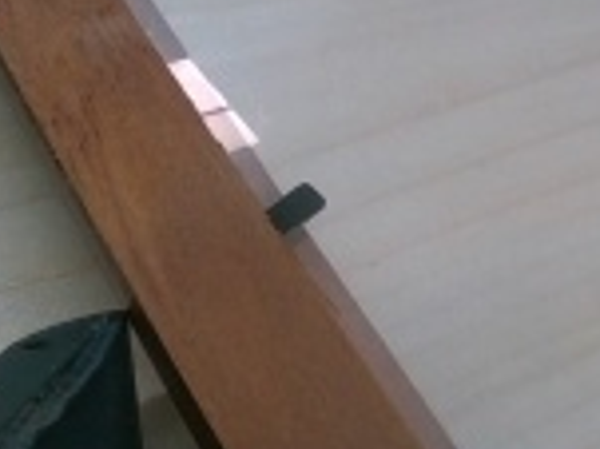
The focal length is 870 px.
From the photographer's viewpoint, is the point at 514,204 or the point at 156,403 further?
the point at 514,204

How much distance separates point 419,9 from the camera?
0.555 ft

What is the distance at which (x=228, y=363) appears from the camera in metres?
0.083

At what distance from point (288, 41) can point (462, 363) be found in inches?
2.54

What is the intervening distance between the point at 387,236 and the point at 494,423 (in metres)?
0.035

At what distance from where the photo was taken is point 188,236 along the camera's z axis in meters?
0.090

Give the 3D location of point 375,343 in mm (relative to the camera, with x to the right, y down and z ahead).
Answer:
(11, 18, 127)

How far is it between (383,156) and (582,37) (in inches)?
2.36

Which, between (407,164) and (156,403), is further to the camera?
(407,164)

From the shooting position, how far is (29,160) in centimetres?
13.2

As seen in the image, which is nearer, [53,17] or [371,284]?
[53,17]

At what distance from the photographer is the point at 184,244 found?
8.9cm

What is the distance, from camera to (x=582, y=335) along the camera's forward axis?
0.463 ft

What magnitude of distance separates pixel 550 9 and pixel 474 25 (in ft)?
0.068

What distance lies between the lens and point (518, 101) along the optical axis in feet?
0.538

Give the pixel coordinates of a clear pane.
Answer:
[598, 200]

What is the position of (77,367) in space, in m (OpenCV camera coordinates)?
(-0.020, 0.014, 0.083)

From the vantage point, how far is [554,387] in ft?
0.442
